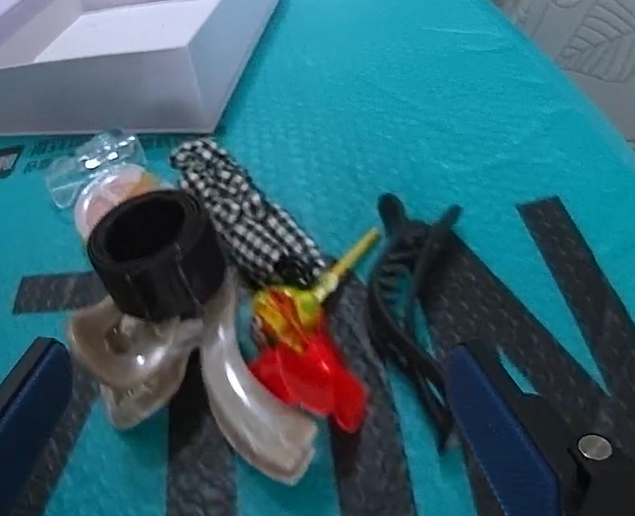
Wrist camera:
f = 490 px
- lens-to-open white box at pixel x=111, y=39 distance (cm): 37.9
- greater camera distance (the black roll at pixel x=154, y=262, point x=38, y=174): point x=38, y=174
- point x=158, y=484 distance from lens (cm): 15.4
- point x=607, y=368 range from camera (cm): 16.4
